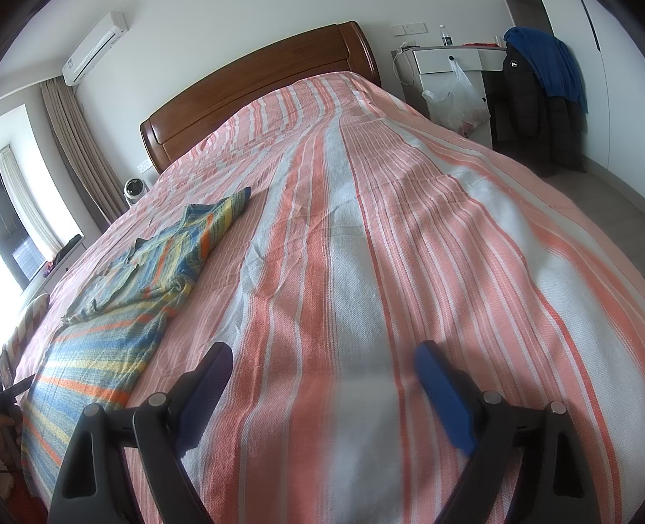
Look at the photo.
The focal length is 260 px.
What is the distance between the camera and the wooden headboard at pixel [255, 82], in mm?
1345 mm.
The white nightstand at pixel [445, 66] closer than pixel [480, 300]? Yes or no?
No.
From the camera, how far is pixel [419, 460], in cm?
6.2 cm.
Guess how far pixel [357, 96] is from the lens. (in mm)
1078 mm.
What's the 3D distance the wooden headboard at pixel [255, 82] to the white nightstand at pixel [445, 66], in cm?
113.9 cm.
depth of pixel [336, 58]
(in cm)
125.7 cm.
